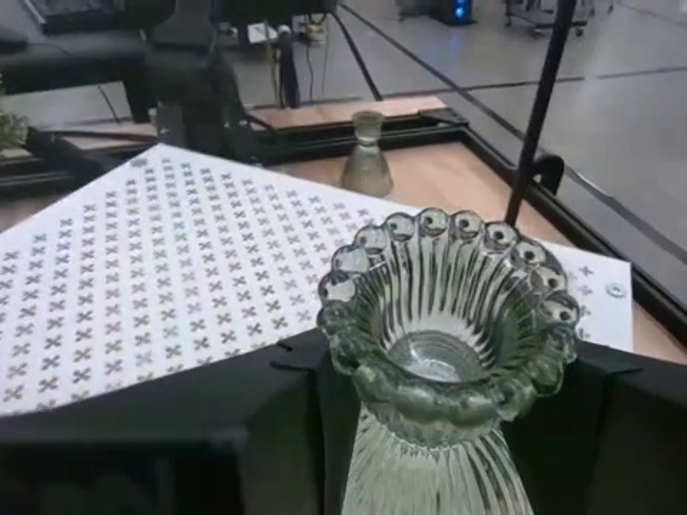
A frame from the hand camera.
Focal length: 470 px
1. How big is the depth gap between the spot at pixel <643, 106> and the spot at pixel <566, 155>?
I'd say 1.9 ft.
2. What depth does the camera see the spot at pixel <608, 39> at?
I'd say 14.3 ft.
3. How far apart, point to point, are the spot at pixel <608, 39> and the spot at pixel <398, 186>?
16.4 ft
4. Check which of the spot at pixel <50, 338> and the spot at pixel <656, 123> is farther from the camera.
Farther: the spot at pixel <656, 123>
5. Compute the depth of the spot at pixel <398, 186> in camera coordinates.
I'd say 2.0 ft.
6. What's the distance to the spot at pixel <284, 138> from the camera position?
Depth: 2.2 ft.
